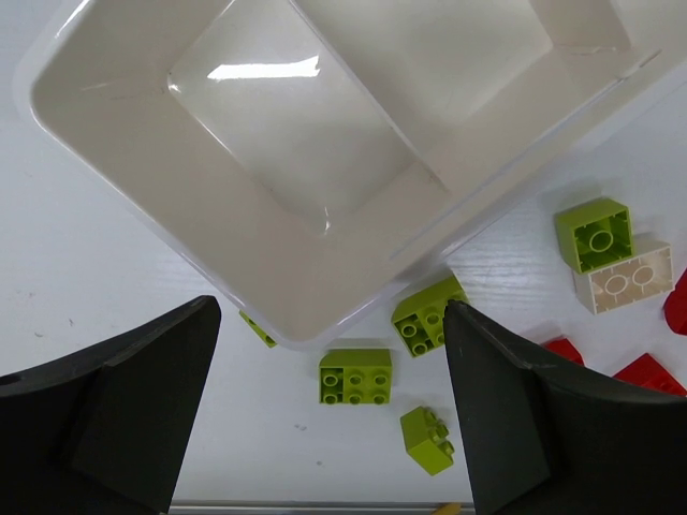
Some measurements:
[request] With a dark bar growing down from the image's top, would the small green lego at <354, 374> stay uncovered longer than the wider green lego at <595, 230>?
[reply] yes
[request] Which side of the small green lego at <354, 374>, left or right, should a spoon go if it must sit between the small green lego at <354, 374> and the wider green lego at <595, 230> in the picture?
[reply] right
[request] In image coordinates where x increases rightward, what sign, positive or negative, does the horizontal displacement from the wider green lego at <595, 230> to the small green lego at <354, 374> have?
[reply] negative
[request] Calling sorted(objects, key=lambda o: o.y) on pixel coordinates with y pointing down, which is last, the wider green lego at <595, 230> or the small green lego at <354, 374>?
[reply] the small green lego
